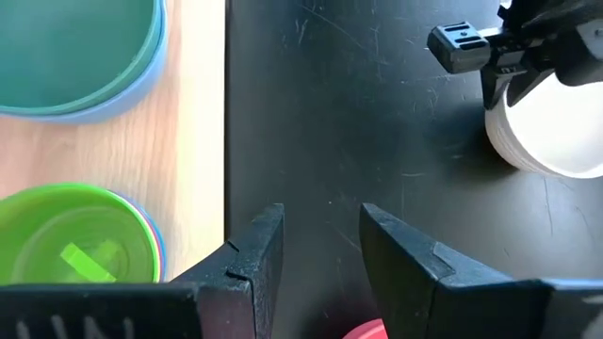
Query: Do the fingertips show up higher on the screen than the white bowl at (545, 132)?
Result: no
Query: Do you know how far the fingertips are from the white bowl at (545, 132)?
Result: ~39.5 centimeters
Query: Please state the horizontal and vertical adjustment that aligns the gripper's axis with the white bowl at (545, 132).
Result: 28.9 centimeters right; 3.2 centimeters down
